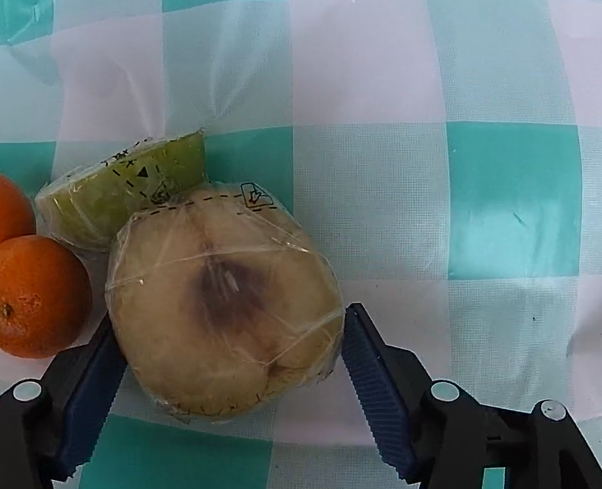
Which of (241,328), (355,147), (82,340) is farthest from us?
(355,147)

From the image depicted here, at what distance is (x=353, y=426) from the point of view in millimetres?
112

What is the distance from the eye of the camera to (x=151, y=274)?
0.314 feet

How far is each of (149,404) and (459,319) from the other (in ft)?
0.35

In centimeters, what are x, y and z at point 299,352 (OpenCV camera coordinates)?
(0.0, 2.8, 9.9)

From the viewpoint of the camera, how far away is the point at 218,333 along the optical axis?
9.3 centimetres

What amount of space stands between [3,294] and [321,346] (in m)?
0.09

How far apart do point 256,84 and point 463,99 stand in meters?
0.08

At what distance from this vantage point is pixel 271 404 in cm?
11.4

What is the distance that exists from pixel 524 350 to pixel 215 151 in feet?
0.46

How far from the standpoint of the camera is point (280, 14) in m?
0.14

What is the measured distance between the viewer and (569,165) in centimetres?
12.4

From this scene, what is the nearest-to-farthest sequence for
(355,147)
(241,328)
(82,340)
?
(241,328) → (82,340) → (355,147)

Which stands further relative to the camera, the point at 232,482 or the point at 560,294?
the point at 560,294

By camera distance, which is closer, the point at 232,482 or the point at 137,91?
the point at 232,482

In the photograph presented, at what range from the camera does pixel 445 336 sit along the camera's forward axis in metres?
0.13

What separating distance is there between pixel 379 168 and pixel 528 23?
9.1 cm

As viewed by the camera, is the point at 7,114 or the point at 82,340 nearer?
the point at 82,340

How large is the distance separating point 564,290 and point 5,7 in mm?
283

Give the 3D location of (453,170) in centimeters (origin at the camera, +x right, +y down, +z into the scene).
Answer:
(5.6, -2.5, 13.3)

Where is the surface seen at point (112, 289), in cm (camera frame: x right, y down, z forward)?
(-4.9, 1.3, 9.5)

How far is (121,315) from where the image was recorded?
93 millimetres

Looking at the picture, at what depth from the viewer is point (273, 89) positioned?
0.15 m
